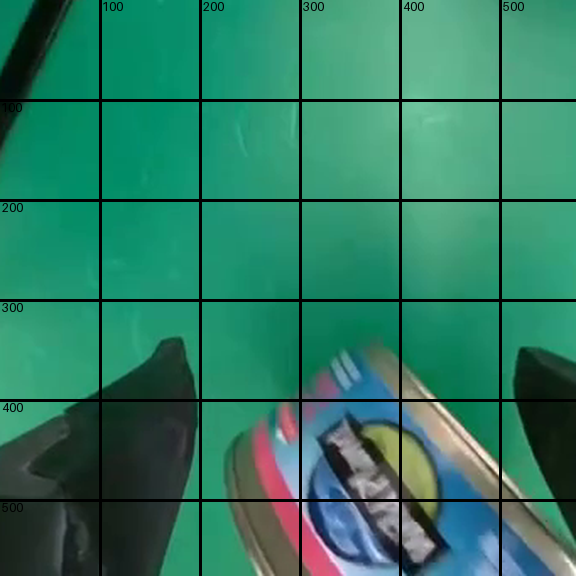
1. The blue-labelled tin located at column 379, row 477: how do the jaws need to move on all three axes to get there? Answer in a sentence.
Move 2 mm right, 12 mm down and 18 mm back.
